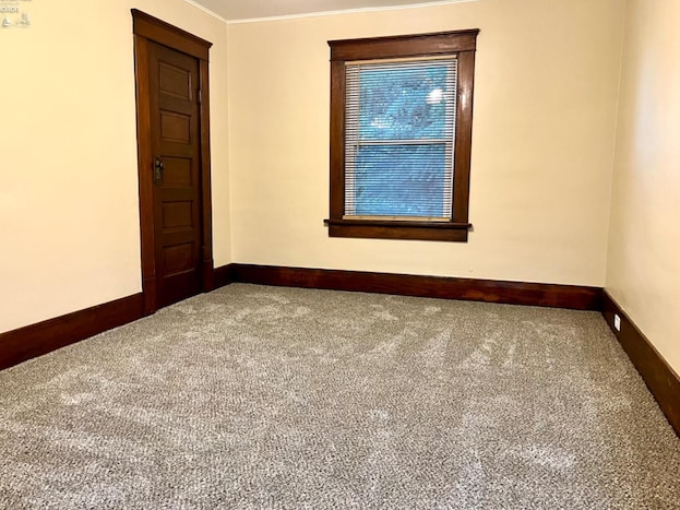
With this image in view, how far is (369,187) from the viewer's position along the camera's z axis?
4453mm

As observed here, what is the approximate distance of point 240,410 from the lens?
7.18ft

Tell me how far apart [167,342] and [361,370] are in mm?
1313

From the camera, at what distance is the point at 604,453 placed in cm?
183

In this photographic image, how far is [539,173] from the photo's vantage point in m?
3.99

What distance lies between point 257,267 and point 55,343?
7.14 ft

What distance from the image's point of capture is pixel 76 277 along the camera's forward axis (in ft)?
10.3

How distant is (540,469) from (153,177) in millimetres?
3265

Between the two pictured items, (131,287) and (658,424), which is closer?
(658,424)

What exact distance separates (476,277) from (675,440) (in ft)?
7.90

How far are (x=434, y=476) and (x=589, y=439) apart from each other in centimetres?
71

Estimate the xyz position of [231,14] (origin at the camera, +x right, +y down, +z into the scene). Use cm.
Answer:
(-99, -221, 444)

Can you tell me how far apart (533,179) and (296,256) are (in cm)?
226

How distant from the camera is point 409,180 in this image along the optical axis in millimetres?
4327

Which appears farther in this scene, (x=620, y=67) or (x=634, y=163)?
(x=620, y=67)

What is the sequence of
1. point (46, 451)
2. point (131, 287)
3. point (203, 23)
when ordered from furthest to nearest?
1. point (203, 23)
2. point (131, 287)
3. point (46, 451)

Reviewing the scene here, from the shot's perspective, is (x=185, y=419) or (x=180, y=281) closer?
(x=185, y=419)

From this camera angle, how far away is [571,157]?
390 centimetres

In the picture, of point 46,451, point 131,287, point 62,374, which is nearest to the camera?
point 46,451

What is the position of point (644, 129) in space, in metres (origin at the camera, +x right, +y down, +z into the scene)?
(1.83, -0.75, 2.91)

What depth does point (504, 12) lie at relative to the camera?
3919mm

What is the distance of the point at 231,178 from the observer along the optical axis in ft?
15.9

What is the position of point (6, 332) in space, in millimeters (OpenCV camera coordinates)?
(-1838, 426, 2673)
